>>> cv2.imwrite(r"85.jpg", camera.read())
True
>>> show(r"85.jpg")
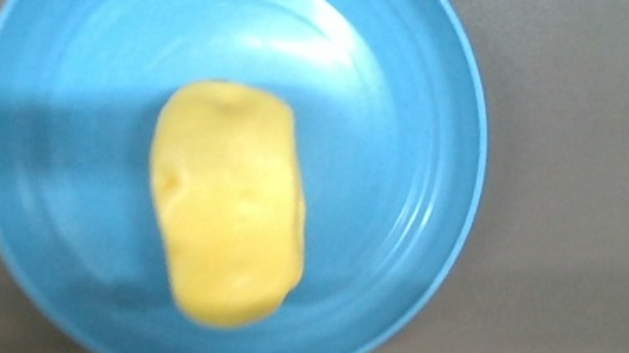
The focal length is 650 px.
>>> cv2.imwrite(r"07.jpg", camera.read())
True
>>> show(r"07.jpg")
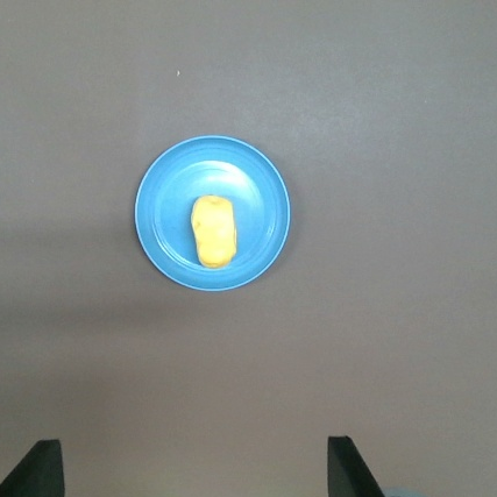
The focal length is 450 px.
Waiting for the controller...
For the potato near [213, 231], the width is five centimetres.
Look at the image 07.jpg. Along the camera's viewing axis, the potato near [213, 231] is fifty-five centimetres out.
